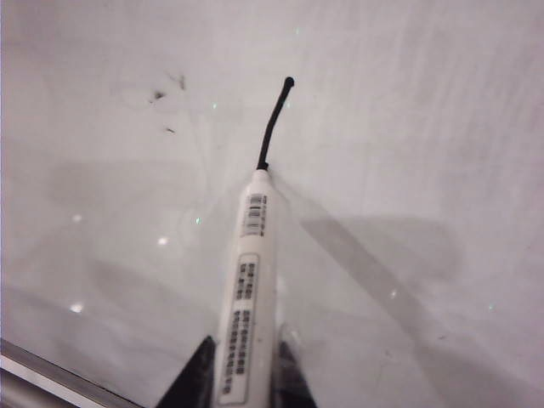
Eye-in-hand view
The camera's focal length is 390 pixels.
From the camera, how far is pixel (42, 25)?
192 mm

For this image, determine the depth of pixel (120, 19).
176 mm

What's the depth to pixel (388, 90)?
148 mm

